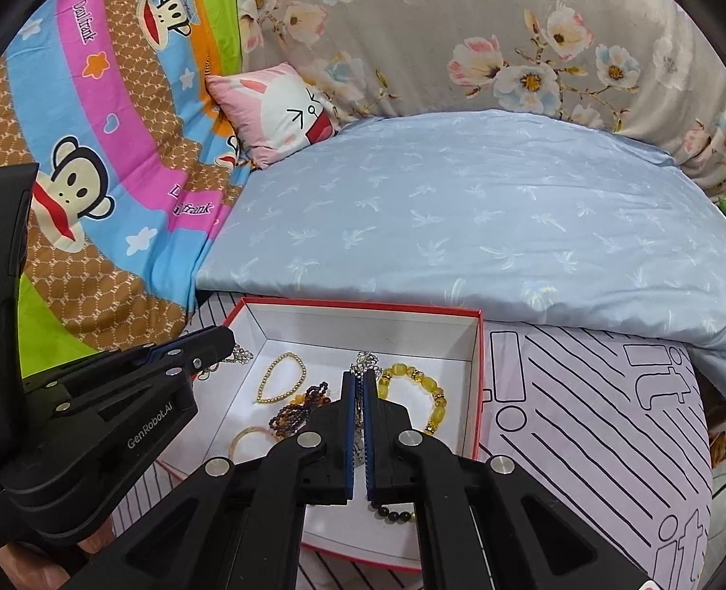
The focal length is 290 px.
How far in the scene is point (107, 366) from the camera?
4.01 inches

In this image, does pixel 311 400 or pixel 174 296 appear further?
pixel 174 296

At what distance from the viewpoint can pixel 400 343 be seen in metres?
0.26

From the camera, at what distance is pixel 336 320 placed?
26.5cm

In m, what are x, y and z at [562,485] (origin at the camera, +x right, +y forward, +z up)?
(0.152, 0.148, -0.140)

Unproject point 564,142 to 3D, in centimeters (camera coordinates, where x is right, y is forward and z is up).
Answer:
(53.9, 57.5, 41.5)

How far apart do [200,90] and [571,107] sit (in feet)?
3.62

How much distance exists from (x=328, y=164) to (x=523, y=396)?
608mm

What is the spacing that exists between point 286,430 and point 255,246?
0.28 metres

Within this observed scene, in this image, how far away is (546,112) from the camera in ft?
2.23

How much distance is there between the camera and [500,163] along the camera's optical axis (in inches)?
19.93

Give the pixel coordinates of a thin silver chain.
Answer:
(243,355)

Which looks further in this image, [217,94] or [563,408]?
[217,94]

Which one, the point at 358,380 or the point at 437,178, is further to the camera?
the point at 437,178

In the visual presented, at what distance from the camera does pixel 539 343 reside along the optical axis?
247 millimetres

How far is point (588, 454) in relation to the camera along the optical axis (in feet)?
0.52

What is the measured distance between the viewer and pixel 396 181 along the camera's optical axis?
489mm

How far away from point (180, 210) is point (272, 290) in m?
0.33
